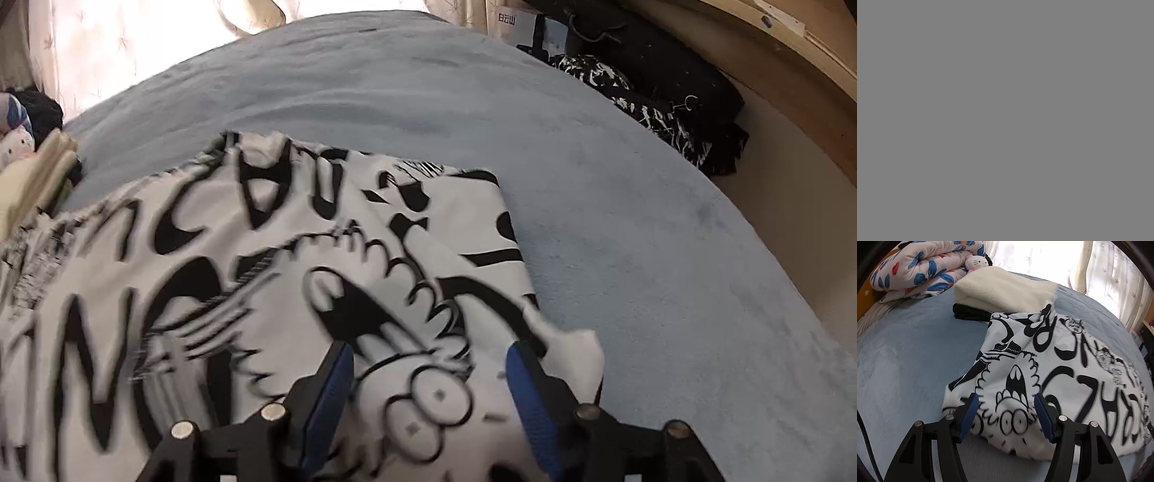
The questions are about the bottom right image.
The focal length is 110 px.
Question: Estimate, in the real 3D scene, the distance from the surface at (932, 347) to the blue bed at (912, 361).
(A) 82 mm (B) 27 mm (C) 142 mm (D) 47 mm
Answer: (D) 47 mm

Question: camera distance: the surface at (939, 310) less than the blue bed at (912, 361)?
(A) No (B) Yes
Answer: (A) No

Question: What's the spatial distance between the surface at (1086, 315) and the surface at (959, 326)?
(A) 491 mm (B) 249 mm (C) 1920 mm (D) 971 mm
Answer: (A) 491 mm

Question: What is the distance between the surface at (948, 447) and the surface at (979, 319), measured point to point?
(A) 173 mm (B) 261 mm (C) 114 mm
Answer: (B) 261 mm

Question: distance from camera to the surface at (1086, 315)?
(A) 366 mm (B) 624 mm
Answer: (A) 366 mm

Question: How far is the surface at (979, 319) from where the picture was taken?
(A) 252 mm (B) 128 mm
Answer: (A) 252 mm

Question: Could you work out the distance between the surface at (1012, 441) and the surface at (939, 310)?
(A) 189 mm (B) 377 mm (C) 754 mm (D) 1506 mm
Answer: (B) 377 mm

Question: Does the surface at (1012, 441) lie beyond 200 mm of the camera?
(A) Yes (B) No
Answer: (B) No

